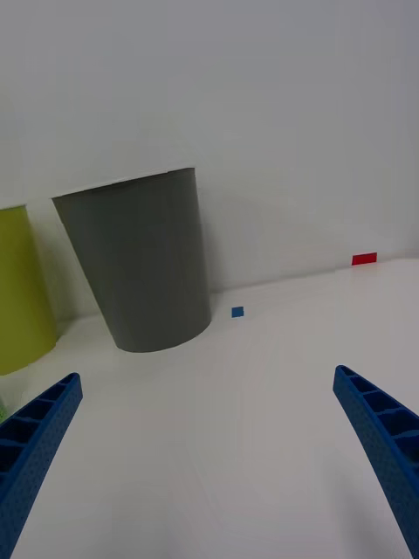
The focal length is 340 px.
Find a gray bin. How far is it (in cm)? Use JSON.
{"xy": [144, 258], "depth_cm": 42.7}
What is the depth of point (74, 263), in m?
0.636
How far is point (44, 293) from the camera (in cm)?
55.3
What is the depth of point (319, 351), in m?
0.394
